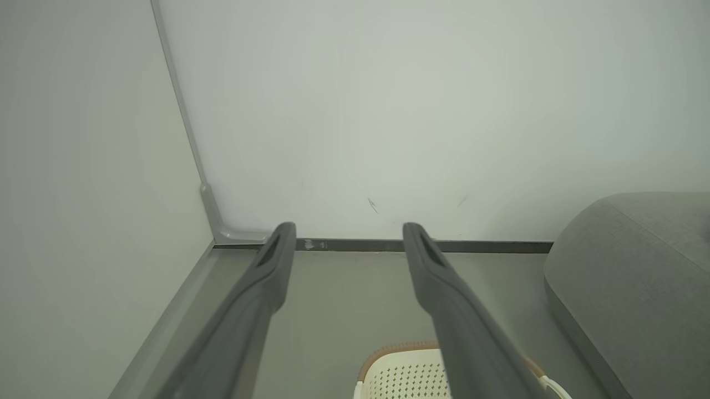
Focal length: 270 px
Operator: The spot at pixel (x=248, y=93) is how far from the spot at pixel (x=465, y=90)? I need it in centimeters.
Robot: 55.7 cm
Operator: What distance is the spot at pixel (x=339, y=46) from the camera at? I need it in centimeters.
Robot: 63.4 cm
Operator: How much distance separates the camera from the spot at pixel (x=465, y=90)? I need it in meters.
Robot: 0.667 m
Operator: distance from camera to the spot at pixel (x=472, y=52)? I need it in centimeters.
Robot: 62.2 cm
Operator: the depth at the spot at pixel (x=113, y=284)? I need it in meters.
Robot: 0.492 m
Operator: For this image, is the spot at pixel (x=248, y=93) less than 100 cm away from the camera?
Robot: yes
